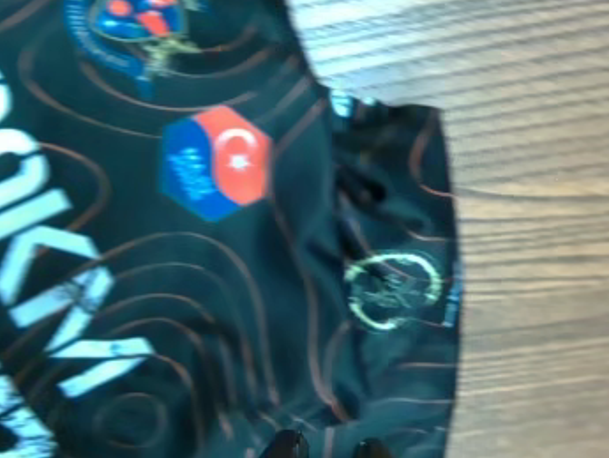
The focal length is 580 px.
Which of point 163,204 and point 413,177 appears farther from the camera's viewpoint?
point 413,177

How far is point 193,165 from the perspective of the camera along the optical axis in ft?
0.695

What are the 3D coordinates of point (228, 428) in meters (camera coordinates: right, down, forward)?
(-0.031, 0.081, 0.230)

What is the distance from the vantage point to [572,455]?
0.302 meters

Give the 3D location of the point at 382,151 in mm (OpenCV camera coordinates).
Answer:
(31, -31, 231)

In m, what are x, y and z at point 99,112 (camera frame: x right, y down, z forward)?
(-0.071, -0.040, 0.205)

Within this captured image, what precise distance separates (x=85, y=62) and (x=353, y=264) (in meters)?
0.121

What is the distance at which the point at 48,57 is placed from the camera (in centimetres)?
20.1

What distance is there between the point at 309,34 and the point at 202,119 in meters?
0.066

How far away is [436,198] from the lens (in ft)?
0.774

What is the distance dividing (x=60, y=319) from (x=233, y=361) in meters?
0.065

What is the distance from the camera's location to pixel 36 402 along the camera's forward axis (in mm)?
210

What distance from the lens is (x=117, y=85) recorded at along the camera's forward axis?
20.5 centimetres

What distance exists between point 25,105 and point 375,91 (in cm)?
13.6

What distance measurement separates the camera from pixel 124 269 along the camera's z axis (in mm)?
210

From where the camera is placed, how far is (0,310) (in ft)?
0.666

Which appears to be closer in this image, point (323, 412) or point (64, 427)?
point (64, 427)

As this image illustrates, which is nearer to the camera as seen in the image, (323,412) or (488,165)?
(323,412)

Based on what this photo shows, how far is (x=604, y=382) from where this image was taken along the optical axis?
29.8 cm

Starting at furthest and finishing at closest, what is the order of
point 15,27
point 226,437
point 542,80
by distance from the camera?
point 542,80, point 226,437, point 15,27

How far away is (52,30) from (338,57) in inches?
4.32

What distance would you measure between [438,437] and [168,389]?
14.2cm

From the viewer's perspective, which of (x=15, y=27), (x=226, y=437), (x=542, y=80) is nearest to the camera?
(x=15, y=27)
